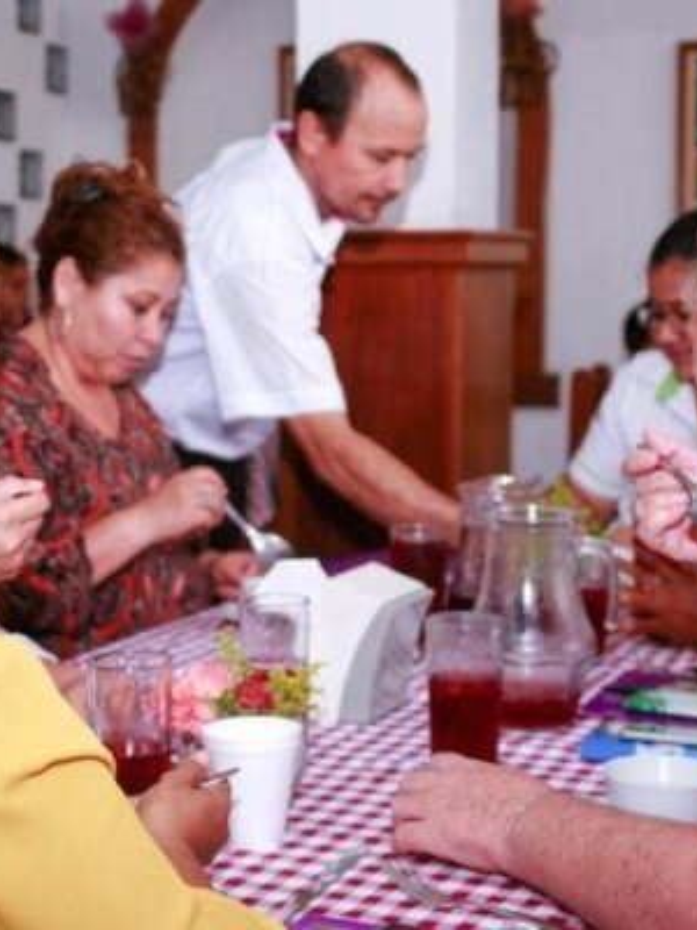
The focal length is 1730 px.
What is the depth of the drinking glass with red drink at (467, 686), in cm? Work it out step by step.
Opposite edges: (464, 610), (464, 756)
True span ~ 16.0 cm
Span in the image = 756 - 610 = 146 px
Depth = focal length * true span / span in the image = 1730 * 16.0 / 146 = 189.6 cm
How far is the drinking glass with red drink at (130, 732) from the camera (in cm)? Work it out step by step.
Opposite edges: (129, 651), (129, 795)
True span ~ 14.3 cm
Span in the image = 795 - 651 = 144 px
Depth = focal length * true span / span in the image = 1730 * 14.3 / 144 = 171.8 cm
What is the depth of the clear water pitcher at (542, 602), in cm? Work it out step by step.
Opposite edges: (515, 507), (553, 727)
True span ~ 27.6 cm
Span in the image = sqrt((553 - 515)**2 + (727 - 507)**2) = 223 px
Depth = focal length * true span / span in the image = 1730 * 27.6 / 223 = 214.1 cm
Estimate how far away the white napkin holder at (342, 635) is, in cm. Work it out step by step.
Opposite edges: (250, 590), (431, 590)
True span ~ 22.2 cm
Span in the image = 431 - 250 = 181 px
Depth = focal length * true span / span in the image = 1730 * 22.2 / 181 = 212.2 cm
